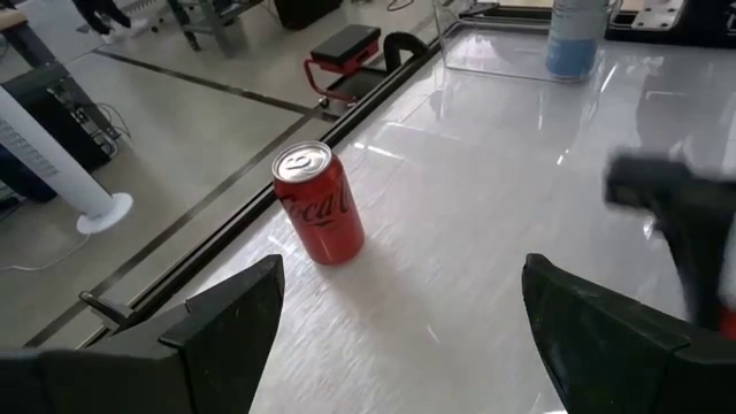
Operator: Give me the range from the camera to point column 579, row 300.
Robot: about 8 cm
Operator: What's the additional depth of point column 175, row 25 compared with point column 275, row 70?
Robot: about 126 cm
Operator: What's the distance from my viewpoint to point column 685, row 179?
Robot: about 18 cm
